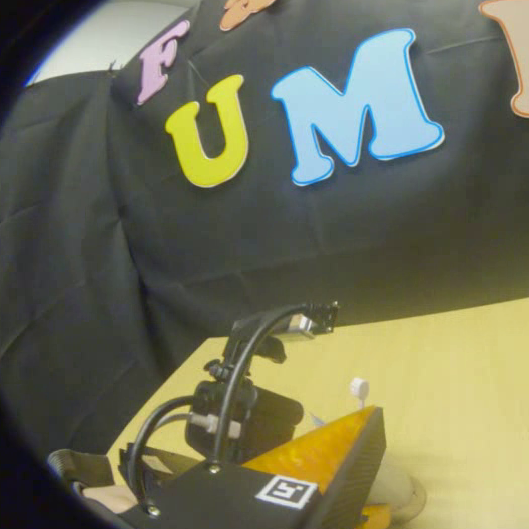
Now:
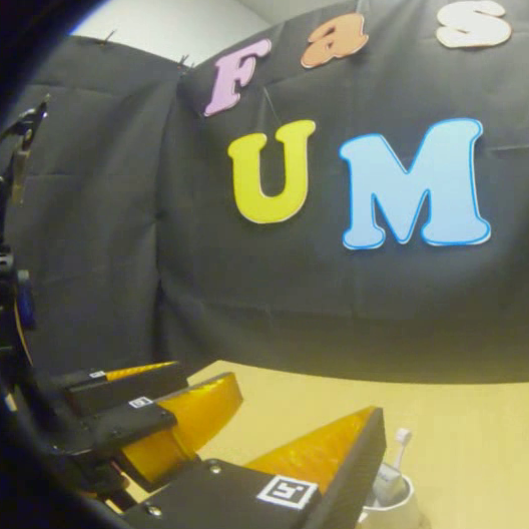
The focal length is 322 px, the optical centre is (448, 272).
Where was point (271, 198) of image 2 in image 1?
[215, 159]
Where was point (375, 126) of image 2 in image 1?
[302, 61]
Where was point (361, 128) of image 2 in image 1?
[288, 67]
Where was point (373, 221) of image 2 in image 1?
[318, 152]
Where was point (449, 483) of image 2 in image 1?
[449, 427]
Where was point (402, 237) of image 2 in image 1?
[350, 160]
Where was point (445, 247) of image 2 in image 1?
[398, 160]
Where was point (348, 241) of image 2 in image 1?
[297, 179]
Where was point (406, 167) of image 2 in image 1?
[340, 89]
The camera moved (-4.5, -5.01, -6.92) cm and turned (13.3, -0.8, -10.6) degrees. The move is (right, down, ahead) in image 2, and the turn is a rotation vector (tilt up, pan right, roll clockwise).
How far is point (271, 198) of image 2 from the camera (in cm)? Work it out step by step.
Same point in image 1: (215, 159)
Lens distortion: too large to triangulate
Depth by eye ~ 75.4 cm
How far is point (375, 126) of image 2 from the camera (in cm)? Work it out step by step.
Same point in image 1: (302, 61)
Lens distortion: too large to triangulate
Depth by eye ~ 68.1 cm
